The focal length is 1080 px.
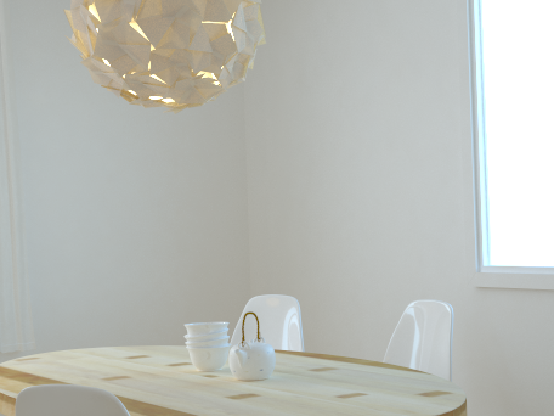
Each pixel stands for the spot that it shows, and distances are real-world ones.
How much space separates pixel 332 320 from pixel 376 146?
38.8 inches

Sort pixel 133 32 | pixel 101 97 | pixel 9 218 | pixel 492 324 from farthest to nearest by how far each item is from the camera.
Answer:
pixel 101 97
pixel 9 218
pixel 492 324
pixel 133 32

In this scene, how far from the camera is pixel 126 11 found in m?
3.22

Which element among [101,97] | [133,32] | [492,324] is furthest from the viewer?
[101,97]

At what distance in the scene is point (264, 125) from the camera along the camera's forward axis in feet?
20.4

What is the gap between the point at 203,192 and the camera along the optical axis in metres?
6.20

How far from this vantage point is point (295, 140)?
594 centimetres

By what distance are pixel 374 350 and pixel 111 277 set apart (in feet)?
4.93

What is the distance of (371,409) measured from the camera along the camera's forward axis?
2759 millimetres

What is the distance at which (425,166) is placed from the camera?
505 cm

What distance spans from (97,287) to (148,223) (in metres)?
0.46

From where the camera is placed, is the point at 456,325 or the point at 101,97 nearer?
the point at 456,325

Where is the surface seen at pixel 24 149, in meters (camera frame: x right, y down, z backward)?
(-1.30, -0.30, -5.63)

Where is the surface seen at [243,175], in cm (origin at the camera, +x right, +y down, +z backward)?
(-19, -19, -636)

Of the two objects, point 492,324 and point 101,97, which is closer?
point 492,324

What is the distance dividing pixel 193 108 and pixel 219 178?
425mm

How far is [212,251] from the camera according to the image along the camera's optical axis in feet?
20.4

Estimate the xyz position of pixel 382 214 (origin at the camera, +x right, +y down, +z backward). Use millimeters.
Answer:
(524, 33, -5333)

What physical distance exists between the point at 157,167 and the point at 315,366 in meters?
2.67

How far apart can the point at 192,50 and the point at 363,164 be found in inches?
90.2

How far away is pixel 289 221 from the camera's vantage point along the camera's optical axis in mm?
6007

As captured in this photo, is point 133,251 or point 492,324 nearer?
point 492,324

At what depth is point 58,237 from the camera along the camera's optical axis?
18.7 feet
